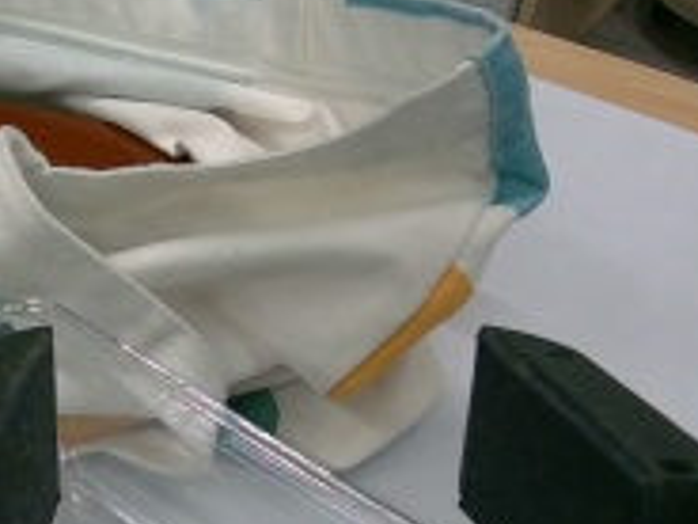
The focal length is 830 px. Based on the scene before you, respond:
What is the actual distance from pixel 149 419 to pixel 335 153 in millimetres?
85

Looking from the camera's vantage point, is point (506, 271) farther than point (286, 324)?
Yes

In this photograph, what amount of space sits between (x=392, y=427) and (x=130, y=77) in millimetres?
156

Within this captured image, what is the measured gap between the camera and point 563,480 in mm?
87

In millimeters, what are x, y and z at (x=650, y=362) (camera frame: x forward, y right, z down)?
(312, 103, 36)

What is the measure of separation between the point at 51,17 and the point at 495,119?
0.18 meters

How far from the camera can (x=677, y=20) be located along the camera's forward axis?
1.94 m

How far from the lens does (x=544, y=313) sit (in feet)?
1.07

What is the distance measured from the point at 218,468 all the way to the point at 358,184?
0.10m

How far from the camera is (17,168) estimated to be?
193 mm

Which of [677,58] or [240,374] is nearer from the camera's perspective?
[240,374]

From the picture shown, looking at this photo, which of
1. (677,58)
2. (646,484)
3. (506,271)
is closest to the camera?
(646,484)

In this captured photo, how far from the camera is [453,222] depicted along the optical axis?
0.763 ft

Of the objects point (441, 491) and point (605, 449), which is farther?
point (441, 491)

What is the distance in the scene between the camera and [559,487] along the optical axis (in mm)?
88

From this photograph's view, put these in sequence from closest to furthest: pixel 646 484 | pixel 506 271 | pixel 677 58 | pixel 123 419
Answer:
pixel 646 484
pixel 123 419
pixel 506 271
pixel 677 58

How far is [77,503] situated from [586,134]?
301 millimetres

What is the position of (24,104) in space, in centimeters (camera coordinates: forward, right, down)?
(30.2, -12.3, -6.0)

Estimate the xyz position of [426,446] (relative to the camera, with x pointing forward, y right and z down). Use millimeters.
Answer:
(270, 24, 59)

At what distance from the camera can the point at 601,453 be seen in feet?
0.27

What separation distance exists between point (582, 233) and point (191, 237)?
0.20m

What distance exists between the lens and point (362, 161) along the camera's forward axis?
22.7cm

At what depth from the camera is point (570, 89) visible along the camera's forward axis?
458mm
